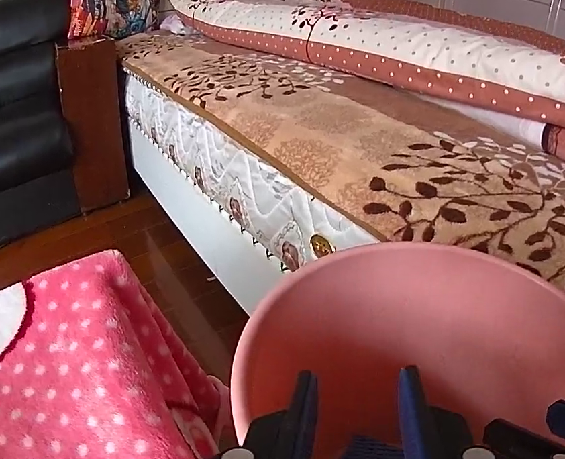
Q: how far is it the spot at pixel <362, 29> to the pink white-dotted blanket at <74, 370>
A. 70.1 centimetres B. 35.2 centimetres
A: A
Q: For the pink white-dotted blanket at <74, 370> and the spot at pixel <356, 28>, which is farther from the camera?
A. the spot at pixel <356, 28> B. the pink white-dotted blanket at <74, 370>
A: A
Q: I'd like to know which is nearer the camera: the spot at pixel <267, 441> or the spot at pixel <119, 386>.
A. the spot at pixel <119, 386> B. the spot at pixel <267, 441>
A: B
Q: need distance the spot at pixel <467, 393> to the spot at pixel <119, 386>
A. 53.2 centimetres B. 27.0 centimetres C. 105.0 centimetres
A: B
